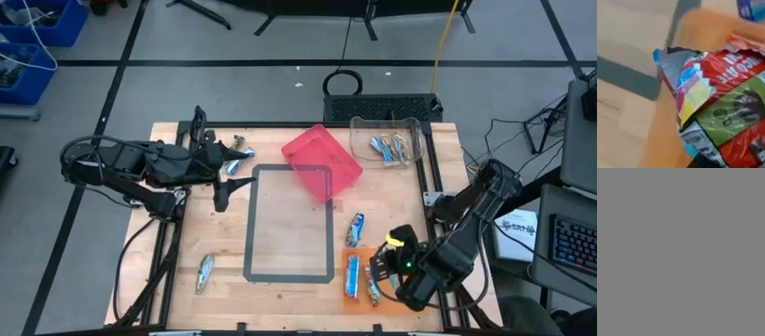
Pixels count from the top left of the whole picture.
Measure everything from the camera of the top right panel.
**Question:** Which is further into the scene, the surface at (754, 154) or the surface at (615, 0)?
**Answer:** the surface at (615, 0)

**Question:** The surface at (741, 21) is how far from the red-wrapped bar near (733, 112)? A rough figure will do.
**Answer:** about 24 cm

**Question:** Going by depth from the camera, is the red-wrapped bar near (733, 112) the nearer one relative to the surface at (741, 21)?
**Answer:** yep

